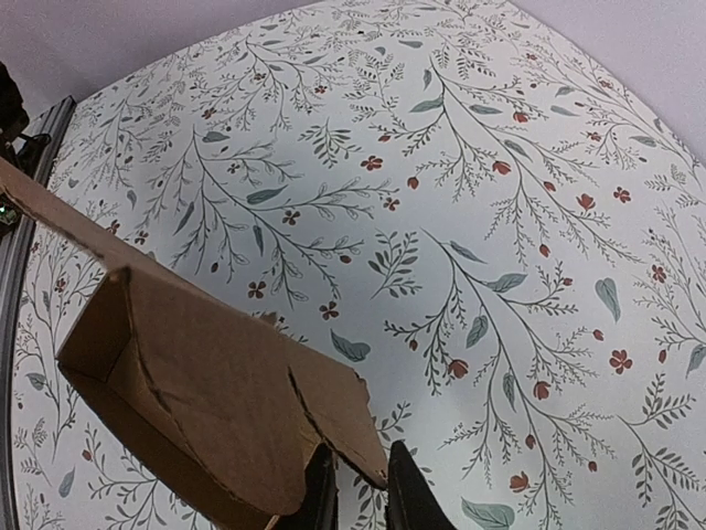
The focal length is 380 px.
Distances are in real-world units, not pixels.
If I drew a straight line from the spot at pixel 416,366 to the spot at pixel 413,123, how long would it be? Around 212 millimetres.
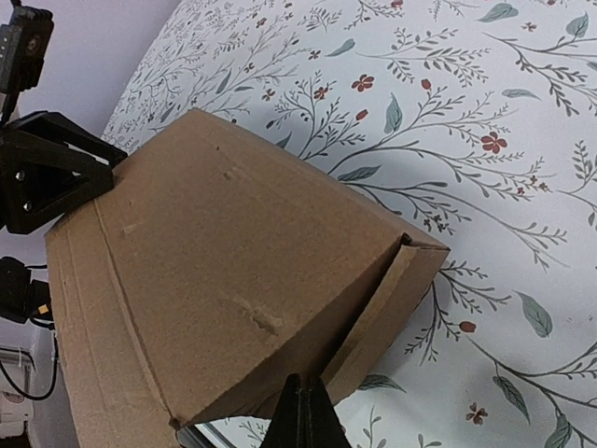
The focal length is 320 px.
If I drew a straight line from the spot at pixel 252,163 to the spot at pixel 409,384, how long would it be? Around 133 millimetres.
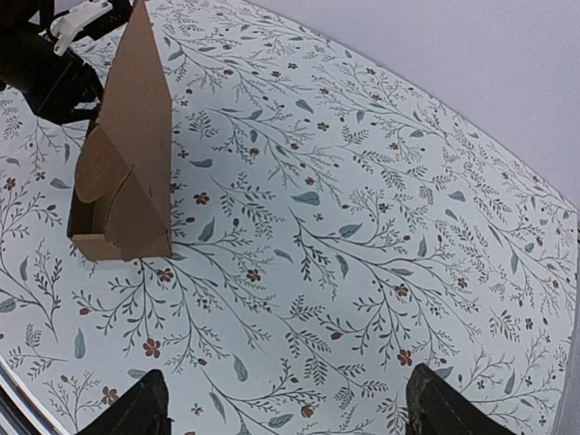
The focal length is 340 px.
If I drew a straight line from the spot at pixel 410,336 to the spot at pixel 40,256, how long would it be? Around 406 millimetres.
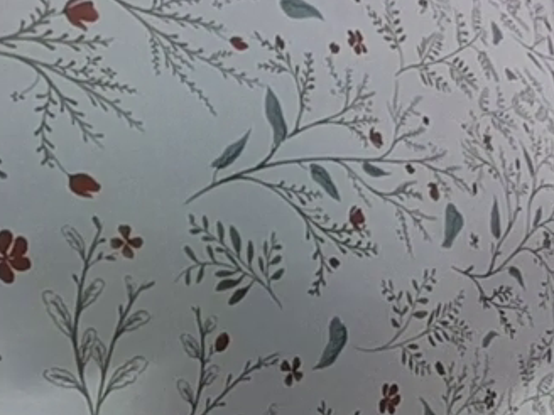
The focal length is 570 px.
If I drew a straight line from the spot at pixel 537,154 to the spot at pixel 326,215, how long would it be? Around 286 millimetres.
